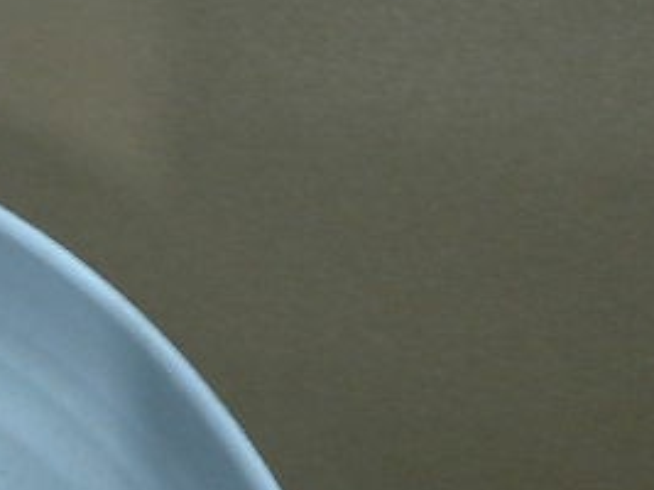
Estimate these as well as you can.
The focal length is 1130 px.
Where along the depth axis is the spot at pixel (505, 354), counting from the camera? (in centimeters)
Around 19.2 cm.
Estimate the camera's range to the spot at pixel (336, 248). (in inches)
The depth is 7.8 in.
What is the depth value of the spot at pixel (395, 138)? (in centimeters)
Looks like 19.8 cm.
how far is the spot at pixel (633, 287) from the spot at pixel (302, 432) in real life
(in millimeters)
My estimate is 61 mm.
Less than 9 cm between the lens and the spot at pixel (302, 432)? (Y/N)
N
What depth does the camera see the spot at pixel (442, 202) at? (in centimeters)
19.6 cm from the camera.
